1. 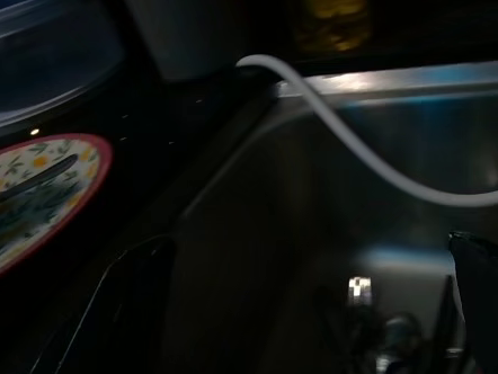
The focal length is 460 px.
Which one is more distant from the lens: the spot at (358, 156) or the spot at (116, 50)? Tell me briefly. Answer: The spot at (116, 50).
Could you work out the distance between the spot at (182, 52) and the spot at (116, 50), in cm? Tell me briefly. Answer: Just about 14.6 cm.
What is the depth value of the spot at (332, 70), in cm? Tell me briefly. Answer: Approximately 41.2 cm.
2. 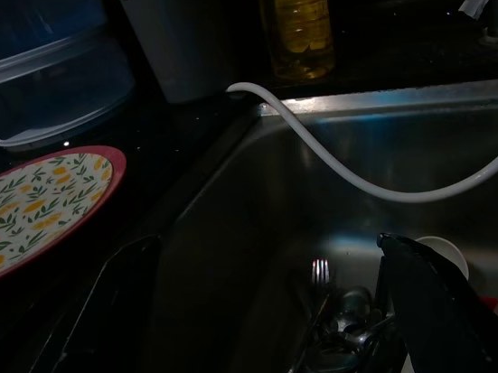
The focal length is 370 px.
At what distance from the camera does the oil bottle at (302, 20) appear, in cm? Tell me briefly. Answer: About 40.7 cm from the camera.
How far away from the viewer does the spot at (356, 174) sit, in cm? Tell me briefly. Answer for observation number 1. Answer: Maybe 40.8 cm.
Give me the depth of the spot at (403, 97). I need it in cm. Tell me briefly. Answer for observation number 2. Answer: Looks like 36.3 cm.
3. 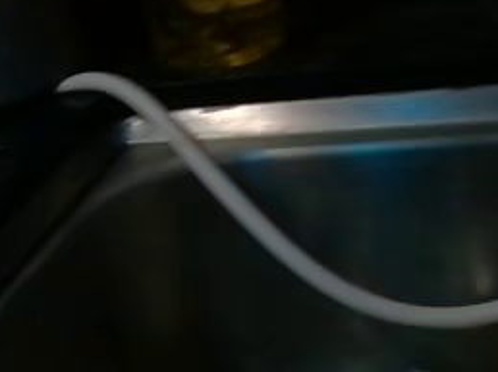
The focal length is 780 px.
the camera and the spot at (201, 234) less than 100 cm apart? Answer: Yep.
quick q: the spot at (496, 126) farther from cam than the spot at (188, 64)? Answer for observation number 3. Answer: Nope.
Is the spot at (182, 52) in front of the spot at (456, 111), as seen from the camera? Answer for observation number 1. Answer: Nope.
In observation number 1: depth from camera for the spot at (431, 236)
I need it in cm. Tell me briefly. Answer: Roughly 42.0 cm from the viewpoint.
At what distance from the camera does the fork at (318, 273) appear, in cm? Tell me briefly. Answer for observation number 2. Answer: That's 44.6 cm.
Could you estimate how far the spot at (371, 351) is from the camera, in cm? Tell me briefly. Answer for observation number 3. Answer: It's roughly 44.2 cm from the lens.
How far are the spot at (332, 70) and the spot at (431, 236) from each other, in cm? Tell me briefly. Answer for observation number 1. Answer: It's about 18.1 cm.
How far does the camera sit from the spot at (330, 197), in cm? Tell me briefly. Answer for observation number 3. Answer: The spot at (330, 197) sits about 41.2 cm away.
